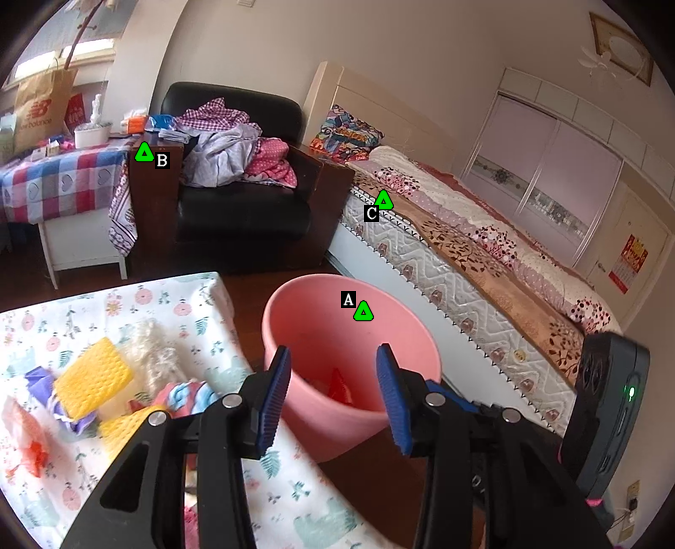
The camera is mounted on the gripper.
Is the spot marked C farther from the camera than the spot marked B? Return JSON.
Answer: {"answer": true}
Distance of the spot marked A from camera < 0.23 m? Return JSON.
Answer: {"answer": false}
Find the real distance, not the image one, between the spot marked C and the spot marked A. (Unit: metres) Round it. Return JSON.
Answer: {"answer_m": 0.78}
